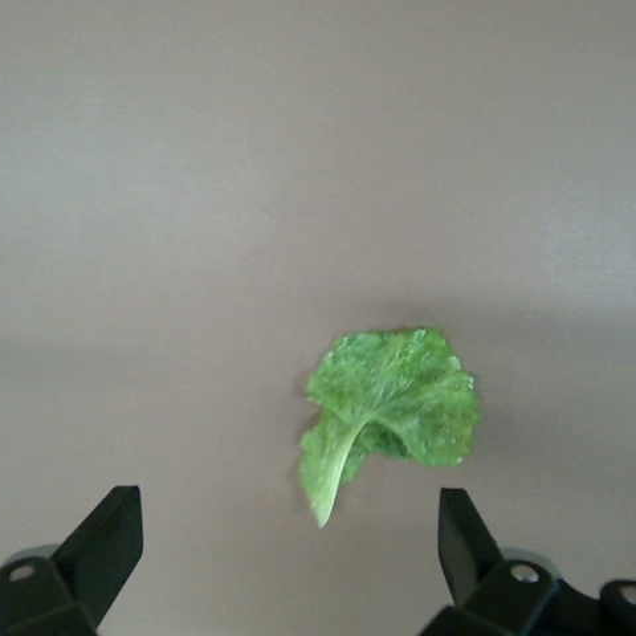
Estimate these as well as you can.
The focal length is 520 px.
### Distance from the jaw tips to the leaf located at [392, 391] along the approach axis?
I'd say 9.2 inches.

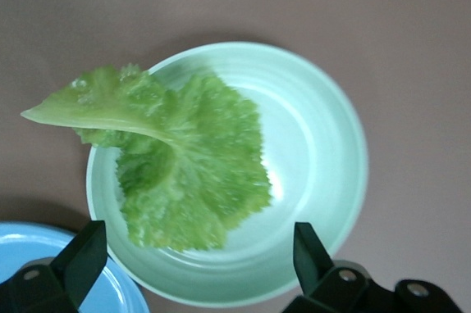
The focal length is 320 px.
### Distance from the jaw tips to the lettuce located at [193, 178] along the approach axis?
I'd say 2.3 inches.

